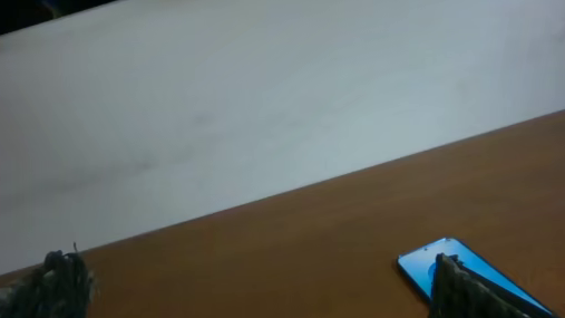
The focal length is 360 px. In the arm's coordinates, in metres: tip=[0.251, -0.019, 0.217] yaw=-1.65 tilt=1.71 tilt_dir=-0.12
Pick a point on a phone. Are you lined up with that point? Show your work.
Phone: at (416, 262)
Spot straight below the gripper: below the picture
Offset right in the picture ≈ 0.109 m
Offset up in the picture ≈ 0.262 m
Picture right, in the arm's axes = (cos(yaw), sin(yaw)) = (cos(-1.65), sin(-1.65)) = (-0.079, -0.997)
Picture up, in the arm's axes = (-sin(yaw), cos(yaw)) = (0.997, -0.079)
Move = offset right * picture right + offset up * picture up = 0.109 * (-0.079, -0.997) + 0.262 * (0.997, -0.079) = (0.253, -0.129) m
Target = tip + move = (0.251, -0.019) + (0.253, -0.129) = (0.504, -0.148) m
Distance to move = sqrt(0.253^2 + (-0.129)^2) = 0.284 m
Lined up (within 0.02 m)? 0.284 >= 0.02, so no
